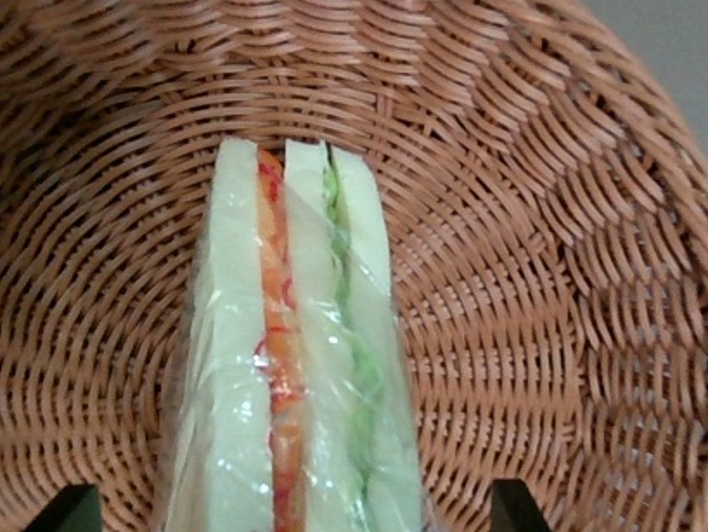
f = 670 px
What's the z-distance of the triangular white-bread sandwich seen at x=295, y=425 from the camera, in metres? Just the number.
0.149

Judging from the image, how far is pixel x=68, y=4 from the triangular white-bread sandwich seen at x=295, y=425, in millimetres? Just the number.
129

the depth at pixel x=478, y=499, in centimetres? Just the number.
23.7

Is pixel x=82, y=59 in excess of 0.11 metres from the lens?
Yep

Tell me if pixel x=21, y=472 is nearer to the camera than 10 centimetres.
Nope

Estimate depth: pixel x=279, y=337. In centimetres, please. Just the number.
16.1

